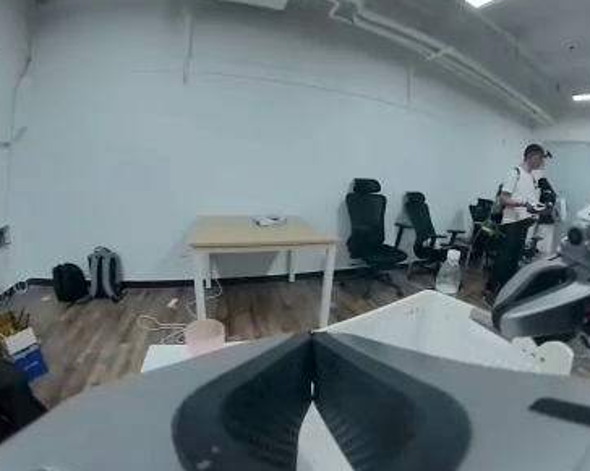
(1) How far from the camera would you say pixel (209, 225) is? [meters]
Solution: It's 1.910 m away.
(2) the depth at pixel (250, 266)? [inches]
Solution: Around 102.9 in.
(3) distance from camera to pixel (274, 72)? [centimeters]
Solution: Approximately 218.0 cm.
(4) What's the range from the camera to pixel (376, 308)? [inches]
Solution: Approximately 88.4 in.
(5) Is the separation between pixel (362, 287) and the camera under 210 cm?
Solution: no
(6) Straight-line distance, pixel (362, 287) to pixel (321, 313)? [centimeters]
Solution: Approximately 97.6 cm.
